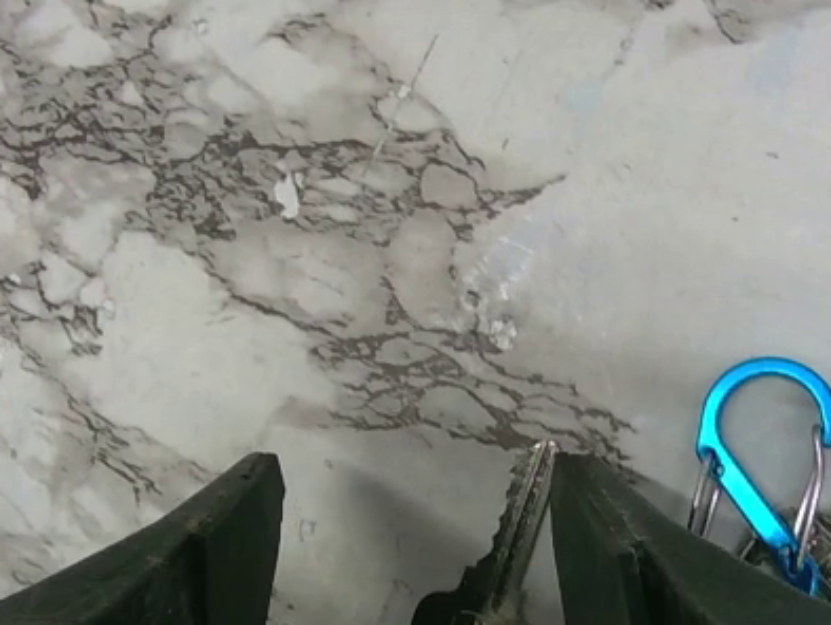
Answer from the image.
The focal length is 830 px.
If the silver metal key at pixel (507, 564) were picked up and set down at the blue metal carabiner at pixel (766, 440), it would have traveled across the image to the right.
Sliding the blue metal carabiner at pixel (766, 440) over to the silver metal key at pixel (507, 564) would move it in the image in this vertical direction: down.
